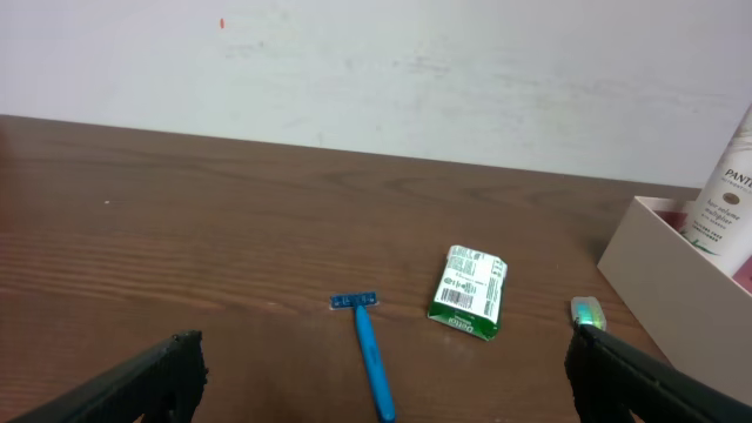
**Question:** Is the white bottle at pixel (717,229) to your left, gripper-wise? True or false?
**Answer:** false

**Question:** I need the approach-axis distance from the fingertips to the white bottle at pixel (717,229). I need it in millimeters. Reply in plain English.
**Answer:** Measured along the approach axis, the fingertips are short of the white bottle at pixel (717,229) by 197 mm.

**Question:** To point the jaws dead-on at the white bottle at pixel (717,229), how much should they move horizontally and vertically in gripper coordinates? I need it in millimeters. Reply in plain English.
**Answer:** The sideways and vertical offset from the gripper's axis to the white bottle at pixel (717,229) is 272 mm to the right and 74 mm down.

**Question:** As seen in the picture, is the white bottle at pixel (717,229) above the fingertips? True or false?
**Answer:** True.

